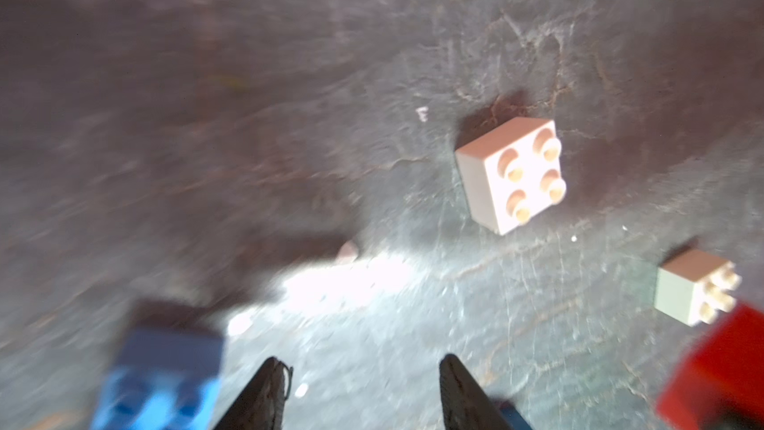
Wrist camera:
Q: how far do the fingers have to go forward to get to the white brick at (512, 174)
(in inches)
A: 1.6 inches ahead.
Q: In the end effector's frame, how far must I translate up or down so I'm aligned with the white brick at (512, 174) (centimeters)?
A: Move 4.6 centimeters up.
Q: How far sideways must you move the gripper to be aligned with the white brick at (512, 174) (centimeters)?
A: Probably 5.6 centimeters to the right.
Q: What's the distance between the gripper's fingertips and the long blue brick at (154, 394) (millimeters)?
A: 64 millimeters away.
